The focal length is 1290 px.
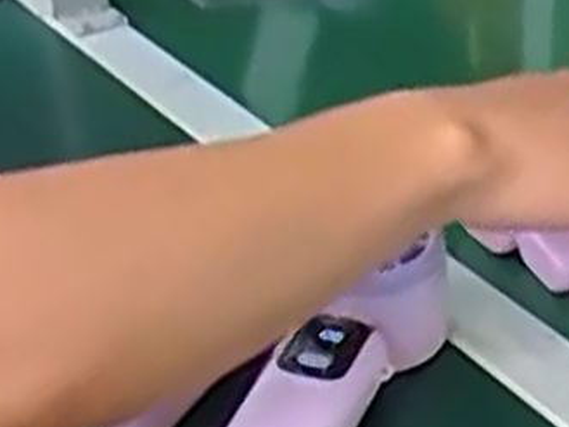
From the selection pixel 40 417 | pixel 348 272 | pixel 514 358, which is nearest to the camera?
pixel 40 417

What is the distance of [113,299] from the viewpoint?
15.63 inches

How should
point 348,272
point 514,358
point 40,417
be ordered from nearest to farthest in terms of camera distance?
1. point 40,417
2. point 348,272
3. point 514,358

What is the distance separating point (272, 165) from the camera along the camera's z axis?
43.7 cm

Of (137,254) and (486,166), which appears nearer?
(137,254)

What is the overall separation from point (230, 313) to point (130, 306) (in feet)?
0.115

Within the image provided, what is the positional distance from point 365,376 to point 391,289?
0.140 ft

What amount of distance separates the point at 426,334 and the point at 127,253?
7.05 inches

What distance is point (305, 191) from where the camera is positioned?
1.435 ft

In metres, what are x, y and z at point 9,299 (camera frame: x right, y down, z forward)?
(-0.079, 0.025, 0.383)

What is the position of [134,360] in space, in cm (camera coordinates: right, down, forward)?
(-4.6, 4.5, 40.1)

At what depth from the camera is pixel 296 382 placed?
0.488 metres

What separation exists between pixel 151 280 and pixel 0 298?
0.152 feet

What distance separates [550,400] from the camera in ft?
1.694

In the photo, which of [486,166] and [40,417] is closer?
[40,417]

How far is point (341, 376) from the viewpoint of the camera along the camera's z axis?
19.28 inches

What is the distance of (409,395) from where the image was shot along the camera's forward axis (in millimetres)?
528

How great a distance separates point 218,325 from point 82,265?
4.9 centimetres

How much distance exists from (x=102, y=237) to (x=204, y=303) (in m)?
0.038

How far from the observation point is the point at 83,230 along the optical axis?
39.6cm

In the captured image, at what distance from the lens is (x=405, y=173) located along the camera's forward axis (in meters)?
0.454

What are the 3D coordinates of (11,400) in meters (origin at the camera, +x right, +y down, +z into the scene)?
(-0.079, 0.055, 0.382)
